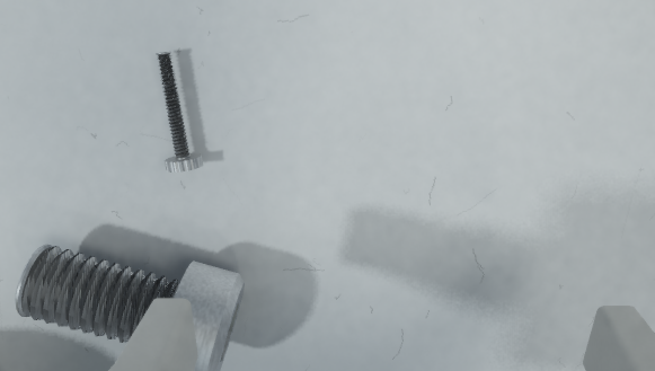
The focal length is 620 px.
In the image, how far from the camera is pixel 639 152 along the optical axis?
0.527ft

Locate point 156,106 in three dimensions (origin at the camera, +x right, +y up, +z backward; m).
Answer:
(-0.045, 0.021, -0.163)

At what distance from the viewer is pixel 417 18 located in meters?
0.154

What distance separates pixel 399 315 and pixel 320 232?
0.034 m

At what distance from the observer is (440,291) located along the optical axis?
174 mm

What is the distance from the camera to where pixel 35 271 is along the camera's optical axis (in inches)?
6.05

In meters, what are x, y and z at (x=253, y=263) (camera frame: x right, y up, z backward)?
(-0.021, -0.022, -0.174)

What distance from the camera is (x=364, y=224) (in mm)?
169

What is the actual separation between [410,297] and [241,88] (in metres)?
0.074

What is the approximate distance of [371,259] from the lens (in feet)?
0.564

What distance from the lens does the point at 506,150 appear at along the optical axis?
0.162m

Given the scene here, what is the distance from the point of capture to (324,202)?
16.8 cm
